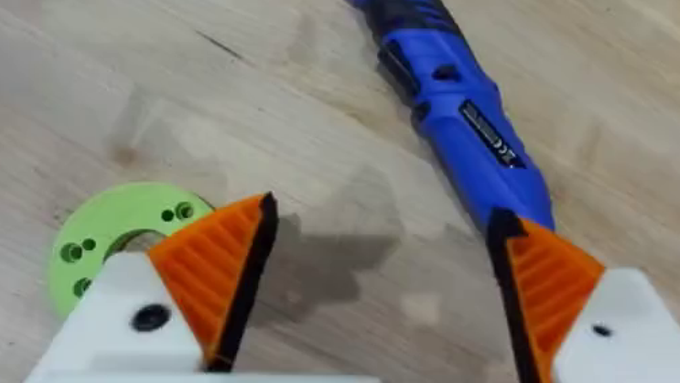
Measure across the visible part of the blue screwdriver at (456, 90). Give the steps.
Physical size ≈ 4.8 cm
Endpoints: (413, 114), (485, 74)
Apparent size = sqrt((485 - 413)^2 + (114 - 74)^2) = 82 px
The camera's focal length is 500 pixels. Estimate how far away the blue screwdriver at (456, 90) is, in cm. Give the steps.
Distance from the camera = focal length * physical size / apparent size = 500 * 4.8 / 82 = 29.3 cm
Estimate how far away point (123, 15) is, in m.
0.290
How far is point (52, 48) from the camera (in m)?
0.280
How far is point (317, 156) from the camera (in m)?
0.302
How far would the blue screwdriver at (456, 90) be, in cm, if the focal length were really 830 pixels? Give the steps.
Distance from the camera = focal length * physical size / apparent size = 830 * 4.8 / 82 = 48.6 cm
